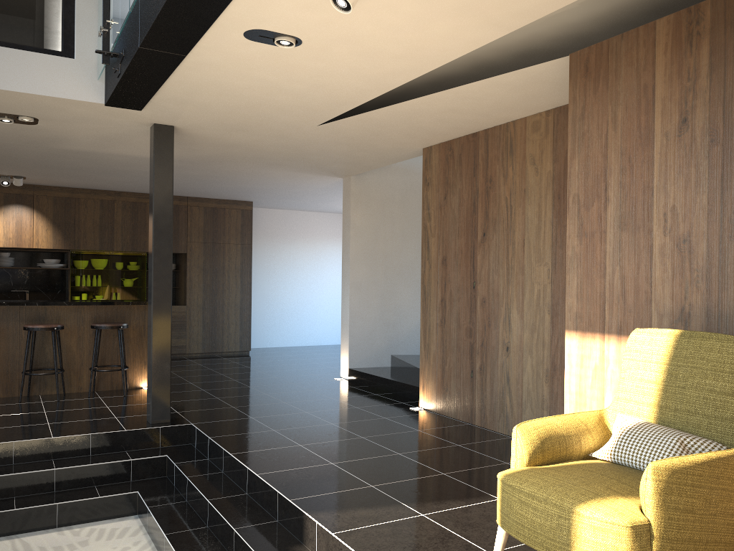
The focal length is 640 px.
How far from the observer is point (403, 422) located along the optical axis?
5.89 metres

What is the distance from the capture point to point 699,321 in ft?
10.2

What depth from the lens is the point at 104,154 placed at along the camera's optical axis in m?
7.16

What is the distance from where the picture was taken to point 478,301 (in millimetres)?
5800

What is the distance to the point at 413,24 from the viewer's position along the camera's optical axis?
343 centimetres

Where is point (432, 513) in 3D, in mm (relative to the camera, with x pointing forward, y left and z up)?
(3590, -370, -1293)

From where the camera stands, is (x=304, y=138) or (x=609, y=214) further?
(x=304, y=138)

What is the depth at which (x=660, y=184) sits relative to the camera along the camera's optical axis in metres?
3.29

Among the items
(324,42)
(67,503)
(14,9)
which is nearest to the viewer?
(324,42)

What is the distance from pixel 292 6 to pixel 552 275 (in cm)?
290

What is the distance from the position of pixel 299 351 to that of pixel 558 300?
743 cm

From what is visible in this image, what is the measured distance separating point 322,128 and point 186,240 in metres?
5.57

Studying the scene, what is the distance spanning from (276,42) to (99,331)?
4728mm

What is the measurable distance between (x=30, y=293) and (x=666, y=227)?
9862 mm

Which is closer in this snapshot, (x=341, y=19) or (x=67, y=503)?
(x=341, y=19)

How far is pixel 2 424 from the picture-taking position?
18.4 ft

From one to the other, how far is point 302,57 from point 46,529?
3811mm

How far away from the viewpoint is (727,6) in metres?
3.00

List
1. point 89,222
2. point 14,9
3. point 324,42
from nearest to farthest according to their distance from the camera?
1. point 324,42
2. point 89,222
3. point 14,9

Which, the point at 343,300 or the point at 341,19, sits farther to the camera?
the point at 343,300

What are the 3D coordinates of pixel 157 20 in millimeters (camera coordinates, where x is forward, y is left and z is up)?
(3384, 1116, 1403)

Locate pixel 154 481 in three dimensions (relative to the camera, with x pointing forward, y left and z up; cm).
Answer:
(523, 175, -162)

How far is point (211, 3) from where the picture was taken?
10.4ft
